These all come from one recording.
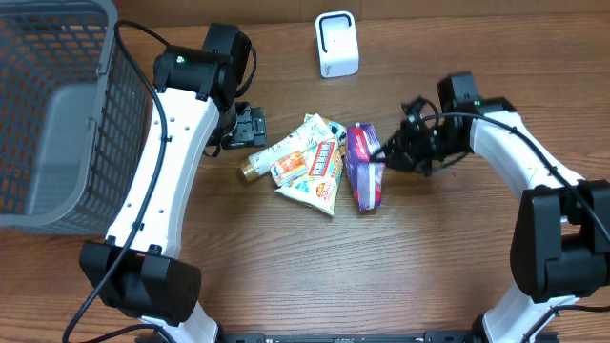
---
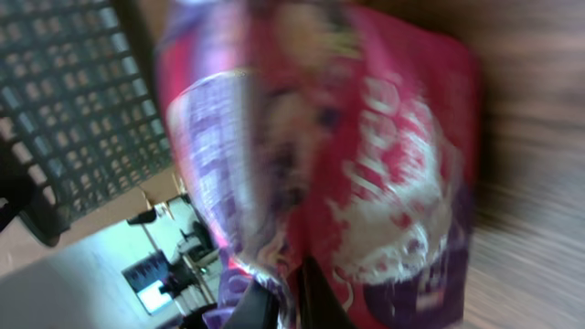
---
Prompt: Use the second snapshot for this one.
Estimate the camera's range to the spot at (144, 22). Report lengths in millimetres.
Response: 485 mm

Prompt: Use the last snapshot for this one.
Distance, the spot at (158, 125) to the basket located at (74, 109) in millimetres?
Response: 124 mm

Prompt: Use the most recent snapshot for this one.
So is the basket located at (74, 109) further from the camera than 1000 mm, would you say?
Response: No

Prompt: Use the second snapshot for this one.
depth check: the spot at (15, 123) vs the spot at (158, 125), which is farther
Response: The spot at (158, 125)

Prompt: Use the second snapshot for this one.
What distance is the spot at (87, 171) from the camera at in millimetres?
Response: 466 mm

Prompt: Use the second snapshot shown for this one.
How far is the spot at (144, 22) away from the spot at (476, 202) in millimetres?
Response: 536 mm

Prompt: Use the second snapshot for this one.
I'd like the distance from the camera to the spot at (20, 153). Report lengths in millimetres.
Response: 408 mm

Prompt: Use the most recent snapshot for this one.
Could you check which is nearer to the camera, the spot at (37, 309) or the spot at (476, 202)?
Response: The spot at (476, 202)

